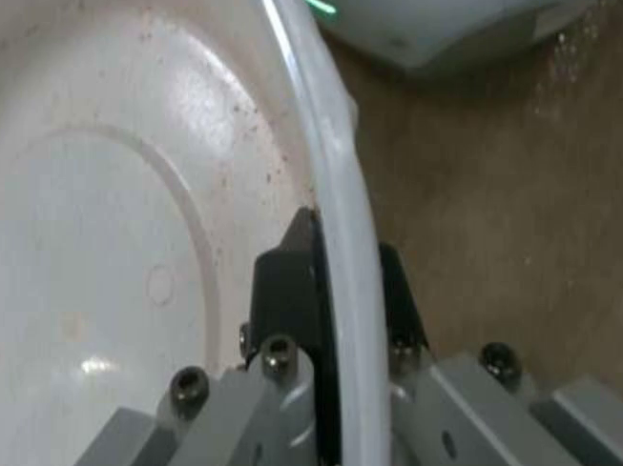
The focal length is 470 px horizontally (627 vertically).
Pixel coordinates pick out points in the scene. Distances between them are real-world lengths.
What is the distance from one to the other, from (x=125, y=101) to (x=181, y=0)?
3.7cm

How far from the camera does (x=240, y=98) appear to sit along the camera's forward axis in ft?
0.54

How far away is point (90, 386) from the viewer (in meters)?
0.17

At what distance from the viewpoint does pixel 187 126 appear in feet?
0.56

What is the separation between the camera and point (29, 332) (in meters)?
0.18

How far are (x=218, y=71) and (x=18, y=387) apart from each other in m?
0.12

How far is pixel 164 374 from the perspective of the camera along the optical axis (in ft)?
0.57

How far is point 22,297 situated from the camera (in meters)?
0.18

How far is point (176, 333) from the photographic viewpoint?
0.564 feet

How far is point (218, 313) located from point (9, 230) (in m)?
0.09

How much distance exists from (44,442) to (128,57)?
116 millimetres

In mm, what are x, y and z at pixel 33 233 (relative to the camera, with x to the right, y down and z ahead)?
(-110, 0, 176)

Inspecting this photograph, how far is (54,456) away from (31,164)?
0.282ft

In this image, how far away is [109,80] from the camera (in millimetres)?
172

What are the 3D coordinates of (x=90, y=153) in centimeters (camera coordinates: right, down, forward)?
(-8.6, -2.3, 17.4)

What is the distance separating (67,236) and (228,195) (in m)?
0.07

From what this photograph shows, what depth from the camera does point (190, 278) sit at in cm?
17.1

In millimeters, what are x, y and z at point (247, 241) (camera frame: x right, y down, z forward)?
(-23, 2, 169)
